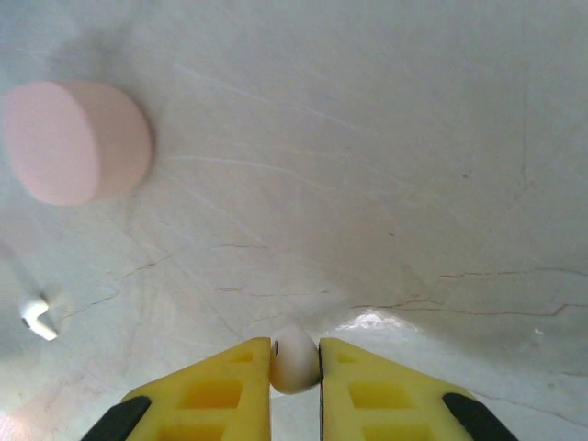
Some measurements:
What's the distance from my viewpoint to the white earbud at (295, 360)? Report lengths in inches. -> 3.3 inches
distance camera the point at (557, 182)
Report lengths in inches. -> 2.8 inches
How far away from the viewer does the point at (442, 190) sit? Report lengths in inches. -> 3.3 inches
